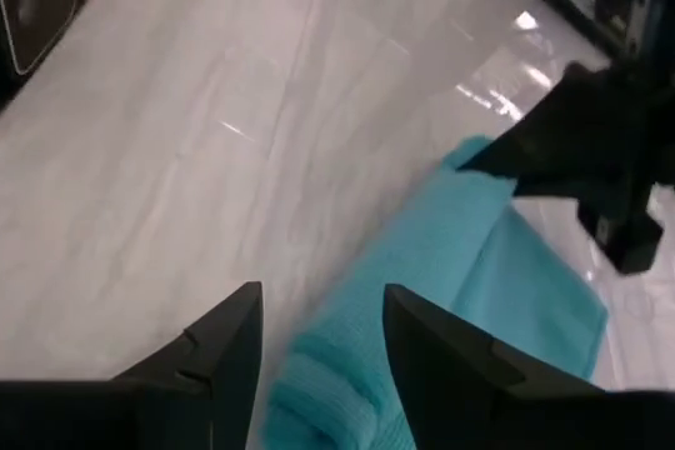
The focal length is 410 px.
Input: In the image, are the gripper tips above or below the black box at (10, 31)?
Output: Below.
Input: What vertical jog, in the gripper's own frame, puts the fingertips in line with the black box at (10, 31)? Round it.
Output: Up: 7 cm.
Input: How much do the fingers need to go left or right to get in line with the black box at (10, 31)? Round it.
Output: Left: 10 cm.
